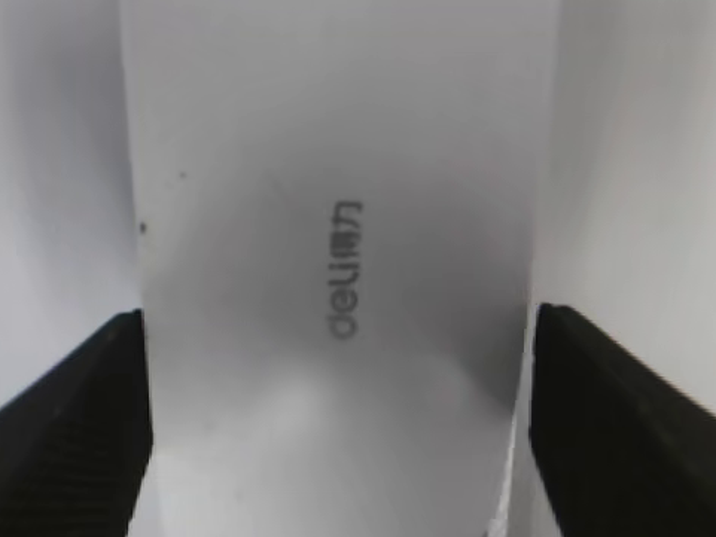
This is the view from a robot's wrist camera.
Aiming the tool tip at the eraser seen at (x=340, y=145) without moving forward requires 0.0 centimetres left and 3.9 centimetres up.
